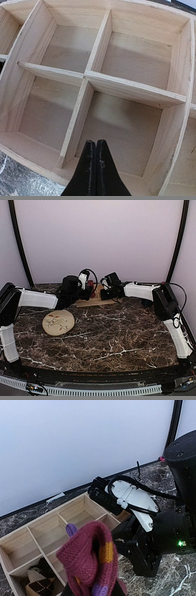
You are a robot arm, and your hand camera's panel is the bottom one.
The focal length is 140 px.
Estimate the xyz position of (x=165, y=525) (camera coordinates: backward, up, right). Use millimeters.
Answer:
(-143, -31, 77)

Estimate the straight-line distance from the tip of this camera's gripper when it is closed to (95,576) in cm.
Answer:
3.2

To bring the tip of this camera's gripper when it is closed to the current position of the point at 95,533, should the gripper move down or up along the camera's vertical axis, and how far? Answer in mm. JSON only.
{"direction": "up", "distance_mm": 33}

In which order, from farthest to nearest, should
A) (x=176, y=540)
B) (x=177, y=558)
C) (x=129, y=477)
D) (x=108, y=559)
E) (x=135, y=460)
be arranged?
(x=135, y=460), (x=177, y=558), (x=129, y=477), (x=176, y=540), (x=108, y=559)

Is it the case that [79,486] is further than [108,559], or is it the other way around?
[79,486]

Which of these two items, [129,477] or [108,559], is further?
[129,477]

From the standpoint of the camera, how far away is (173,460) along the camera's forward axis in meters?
0.10

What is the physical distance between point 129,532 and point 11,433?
0.31m

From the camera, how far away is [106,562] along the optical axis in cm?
6.4

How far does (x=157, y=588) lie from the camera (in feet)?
0.71

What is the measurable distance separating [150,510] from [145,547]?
0.143 feet

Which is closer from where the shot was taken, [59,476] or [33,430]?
[33,430]

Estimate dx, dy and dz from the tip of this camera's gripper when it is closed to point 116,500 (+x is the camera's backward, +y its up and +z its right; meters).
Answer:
(-0.067, 0.050, 0.025)

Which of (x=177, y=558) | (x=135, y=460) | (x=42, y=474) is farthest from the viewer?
(x=135, y=460)

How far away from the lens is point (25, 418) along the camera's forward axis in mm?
252

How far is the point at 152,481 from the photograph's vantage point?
1.572 feet

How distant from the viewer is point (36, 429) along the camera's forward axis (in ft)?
0.93

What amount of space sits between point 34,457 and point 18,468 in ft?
0.17

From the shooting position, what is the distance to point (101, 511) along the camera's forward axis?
0.30 meters

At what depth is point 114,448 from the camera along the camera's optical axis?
45.9 cm

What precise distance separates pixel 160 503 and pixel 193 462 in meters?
0.34

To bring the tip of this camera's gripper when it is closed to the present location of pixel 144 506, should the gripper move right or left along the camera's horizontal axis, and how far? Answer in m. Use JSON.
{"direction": "right", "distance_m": 0.060}

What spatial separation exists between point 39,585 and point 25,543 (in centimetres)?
12.0

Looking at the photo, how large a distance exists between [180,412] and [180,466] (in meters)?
0.66

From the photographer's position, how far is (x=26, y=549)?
0.868ft

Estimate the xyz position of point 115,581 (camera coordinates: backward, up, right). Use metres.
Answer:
(-0.067, -0.045, 0.010)

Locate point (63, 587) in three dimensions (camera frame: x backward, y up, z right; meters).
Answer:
(-0.061, -0.046, -0.017)
